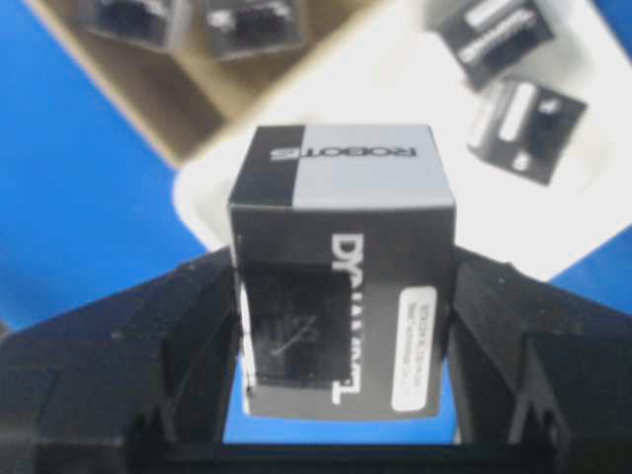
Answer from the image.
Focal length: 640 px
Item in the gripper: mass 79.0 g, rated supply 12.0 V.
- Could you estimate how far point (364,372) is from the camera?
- Roughly 14.3 cm from the viewpoint.
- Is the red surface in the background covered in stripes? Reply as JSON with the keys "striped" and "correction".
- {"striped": false, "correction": "The surface in the background is blue, not red."}
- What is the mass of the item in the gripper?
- 79.0 g
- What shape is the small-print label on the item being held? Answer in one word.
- Rectangular
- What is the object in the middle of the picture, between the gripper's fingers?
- It is a Dynamixel servo motor made by Robotis.
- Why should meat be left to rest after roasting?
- Resting lets the juices settle back through the meat, so fewer run out when it is carved.
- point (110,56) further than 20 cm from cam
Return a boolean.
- true
